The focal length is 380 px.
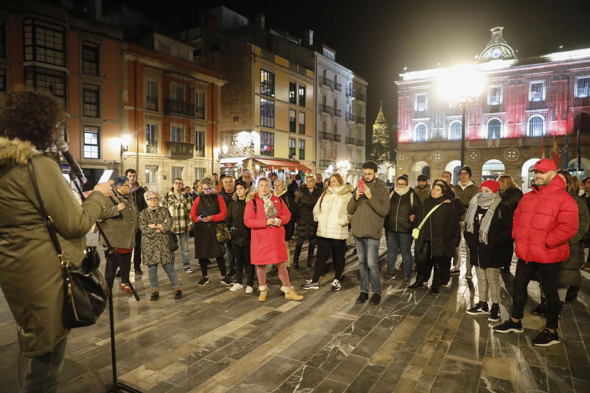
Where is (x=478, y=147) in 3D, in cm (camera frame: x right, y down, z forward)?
(1836, -487, 3759)

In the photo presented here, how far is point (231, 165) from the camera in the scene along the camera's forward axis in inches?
1132

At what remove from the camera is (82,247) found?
2.14 m

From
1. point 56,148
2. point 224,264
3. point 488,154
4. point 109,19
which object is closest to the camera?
point 56,148

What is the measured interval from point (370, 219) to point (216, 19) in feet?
106

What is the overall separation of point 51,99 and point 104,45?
76.2ft

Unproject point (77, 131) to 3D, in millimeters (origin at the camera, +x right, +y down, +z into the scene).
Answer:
(-11964, -3601, 20672)

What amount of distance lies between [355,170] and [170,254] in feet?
130

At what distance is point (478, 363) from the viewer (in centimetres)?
378

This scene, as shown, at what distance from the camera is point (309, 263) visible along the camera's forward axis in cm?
843

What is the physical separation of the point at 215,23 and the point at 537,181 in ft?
110

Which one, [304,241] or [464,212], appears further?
[304,241]

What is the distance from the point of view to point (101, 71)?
2155cm

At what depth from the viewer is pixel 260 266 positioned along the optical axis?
5793mm

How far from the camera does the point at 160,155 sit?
79.5ft

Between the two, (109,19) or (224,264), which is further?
(109,19)

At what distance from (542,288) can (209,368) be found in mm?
3803

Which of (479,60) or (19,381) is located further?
(479,60)

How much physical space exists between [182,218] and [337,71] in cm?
3595

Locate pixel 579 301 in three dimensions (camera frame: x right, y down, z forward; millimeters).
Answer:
(4383, 1616, 5785)

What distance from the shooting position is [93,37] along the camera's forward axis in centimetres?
2114

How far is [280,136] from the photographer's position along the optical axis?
107 ft

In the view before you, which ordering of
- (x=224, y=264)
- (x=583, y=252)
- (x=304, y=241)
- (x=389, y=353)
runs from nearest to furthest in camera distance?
(x=389, y=353) → (x=224, y=264) → (x=583, y=252) → (x=304, y=241)
